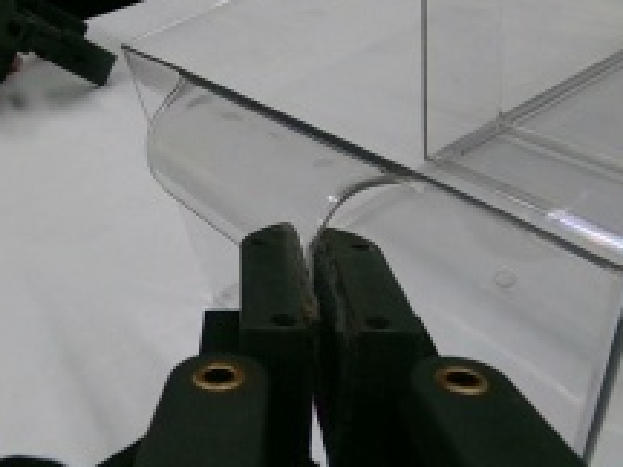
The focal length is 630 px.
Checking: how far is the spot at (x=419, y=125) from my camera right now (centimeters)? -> 27.8 cm
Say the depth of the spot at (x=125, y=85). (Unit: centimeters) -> 42.2 cm
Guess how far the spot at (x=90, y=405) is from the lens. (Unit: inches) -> 7.9 in
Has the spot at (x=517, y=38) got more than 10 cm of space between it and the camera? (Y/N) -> Y
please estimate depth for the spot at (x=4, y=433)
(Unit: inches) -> 7.6 in
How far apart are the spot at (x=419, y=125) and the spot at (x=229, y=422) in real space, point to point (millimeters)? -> 231 mm
